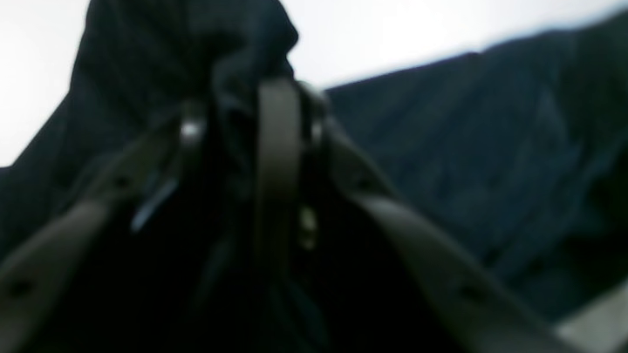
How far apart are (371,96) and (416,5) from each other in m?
0.077

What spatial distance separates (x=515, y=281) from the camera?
25.5 cm

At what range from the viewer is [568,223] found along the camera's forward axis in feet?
0.891

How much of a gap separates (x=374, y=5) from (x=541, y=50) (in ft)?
0.365

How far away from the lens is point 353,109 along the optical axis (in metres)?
0.261

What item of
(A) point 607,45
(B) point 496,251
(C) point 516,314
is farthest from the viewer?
(A) point 607,45

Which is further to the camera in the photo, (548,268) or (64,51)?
(548,268)

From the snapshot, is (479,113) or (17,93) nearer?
(17,93)

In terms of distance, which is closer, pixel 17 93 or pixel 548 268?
pixel 17 93

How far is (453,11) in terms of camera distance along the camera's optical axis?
0.309m

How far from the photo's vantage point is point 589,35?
0.336 metres

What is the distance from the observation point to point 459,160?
0.881 feet

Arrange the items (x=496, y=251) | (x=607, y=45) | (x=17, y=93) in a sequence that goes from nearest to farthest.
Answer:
1. (x=17, y=93)
2. (x=496, y=251)
3. (x=607, y=45)

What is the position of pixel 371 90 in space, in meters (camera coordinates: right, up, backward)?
(0.030, 0.049, -0.268)

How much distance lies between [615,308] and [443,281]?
0.839 ft

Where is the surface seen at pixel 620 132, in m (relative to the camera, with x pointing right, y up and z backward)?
(0.180, 0.028, -0.310)

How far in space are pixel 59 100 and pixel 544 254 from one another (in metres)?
0.250

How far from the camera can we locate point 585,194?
0.929 ft

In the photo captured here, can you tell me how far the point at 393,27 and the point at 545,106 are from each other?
4.01 inches

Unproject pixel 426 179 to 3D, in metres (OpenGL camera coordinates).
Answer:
(0.057, -0.001, -0.258)

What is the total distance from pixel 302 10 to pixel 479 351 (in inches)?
9.47

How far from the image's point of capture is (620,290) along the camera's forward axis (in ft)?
0.925

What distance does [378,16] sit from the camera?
286 millimetres
